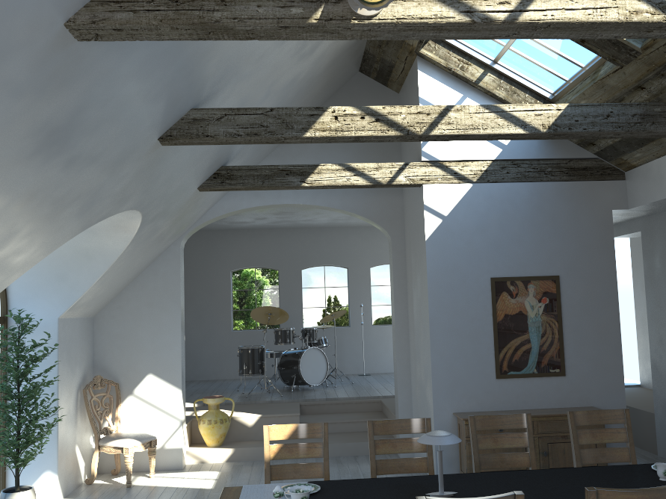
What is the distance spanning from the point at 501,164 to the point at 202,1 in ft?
15.5

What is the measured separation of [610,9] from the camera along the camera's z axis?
10.0 feet

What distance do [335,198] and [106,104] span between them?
180 inches

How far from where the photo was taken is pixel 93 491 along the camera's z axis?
6941 millimetres

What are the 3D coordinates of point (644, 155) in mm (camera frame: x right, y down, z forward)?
(3099, -933, 6549)

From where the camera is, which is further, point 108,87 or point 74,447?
point 74,447

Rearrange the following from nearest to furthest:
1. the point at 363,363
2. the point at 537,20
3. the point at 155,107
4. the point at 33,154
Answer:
the point at 537,20 → the point at 33,154 → the point at 155,107 → the point at 363,363

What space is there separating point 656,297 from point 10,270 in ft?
21.7

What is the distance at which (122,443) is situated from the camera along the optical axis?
7.12 meters

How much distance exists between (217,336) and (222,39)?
34.2 ft

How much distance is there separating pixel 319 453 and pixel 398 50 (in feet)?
14.7

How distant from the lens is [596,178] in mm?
7093

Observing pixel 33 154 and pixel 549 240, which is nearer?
pixel 33 154

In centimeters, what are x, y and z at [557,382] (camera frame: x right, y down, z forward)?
(233, 139, 686)

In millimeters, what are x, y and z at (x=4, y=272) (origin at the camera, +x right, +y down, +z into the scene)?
(-2293, 159, 4654)

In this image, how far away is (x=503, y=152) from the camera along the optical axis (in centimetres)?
705

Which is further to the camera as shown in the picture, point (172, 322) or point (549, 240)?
point (172, 322)

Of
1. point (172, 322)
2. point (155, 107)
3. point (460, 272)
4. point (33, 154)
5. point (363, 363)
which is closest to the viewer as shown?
point (33, 154)

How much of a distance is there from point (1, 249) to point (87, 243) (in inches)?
87.0

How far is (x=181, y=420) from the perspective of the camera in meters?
7.85

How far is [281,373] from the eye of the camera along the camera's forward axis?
36.0 feet

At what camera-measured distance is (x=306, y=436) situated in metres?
4.76

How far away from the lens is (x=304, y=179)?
6916 mm
